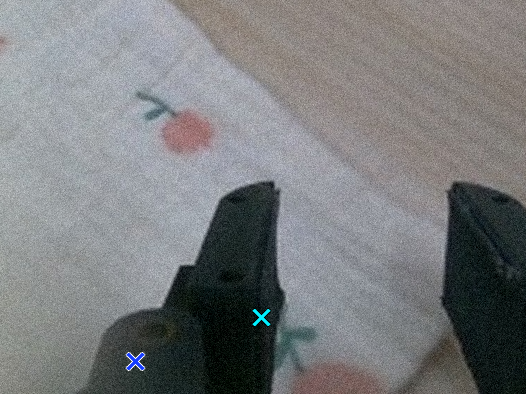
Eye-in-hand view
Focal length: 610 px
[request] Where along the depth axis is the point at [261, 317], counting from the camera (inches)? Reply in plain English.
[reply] About 2.9 inches.
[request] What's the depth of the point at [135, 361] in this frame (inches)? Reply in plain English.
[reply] Roughly 2.5 inches from the viewpoint.
